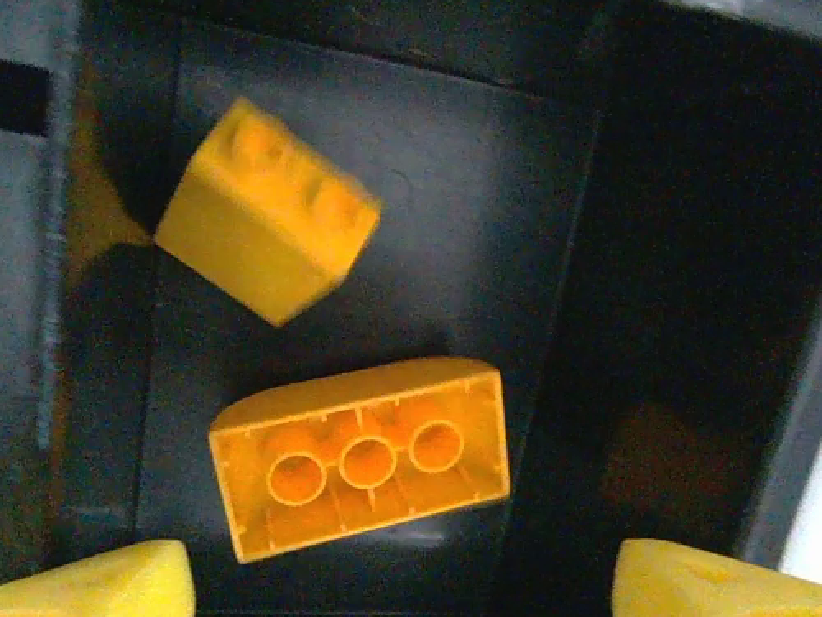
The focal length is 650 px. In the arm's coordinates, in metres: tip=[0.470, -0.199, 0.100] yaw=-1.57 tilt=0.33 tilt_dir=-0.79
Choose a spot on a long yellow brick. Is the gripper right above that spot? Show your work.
Long yellow brick: pixel (357, 461)
Spot straight below the gripper: (346, 443)
Error right in the picture ≈ 0.003 m
Error up in the picture ≈ -0.006 m
Picture right, in the arm's axes = (cos(yaw), sin(yaw)) = (cos(-1.57), sin(-1.57)) = (0.001, -1.000)
Picture up, in the arm's axes = (-sin(yaw), cos(yaw)) = (1.000, 0.001)
Move = error right × picture right + error up × picture up = 0.003 × (0.001, -1.000) + (-0.006) × (1.000, 0.001) = (-0.006, -0.003) m
Goal = tip + move = (0.470, -0.199) + (-0.006, -0.003) = (0.464, -0.202) m
Distance to move = √((-0.006)² + (-0.003)²) = 0.007 m
Lined up (within 0.02 m)? 0.007 < 0.02, so yes
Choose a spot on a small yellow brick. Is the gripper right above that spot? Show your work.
Small yellow brick: pixel (267, 213)
Spot straight below the gripper: (346, 443)
Error right in the picture ≈ -0.015 m
Error up in the picture ≈ 0.050 m
Picture right, in the arm's axes = (cos(yaw), sin(yaw)) = (cos(-1.57), sin(-1.57)) = (0.001, -1.000)
Picture up, in the arm's axes = (-sin(yaw), cos(yaw)) = (1.000, 0.001)
Move = error right × picture right + error up × picture up = -0.015 × (0.001, -1.000) + 0.050 × (1.000, 0.001) = (0.050, 0.015) m
Goal = tip + move = (0.470, -0.199) + (0.050, 0.015) = (0.520, -0.184) m
Distance to move = √(0.050² + 0.015²) = 0.052 m
Lined up (within 0.02 m)? 0.052 ≥ 0.02, so no
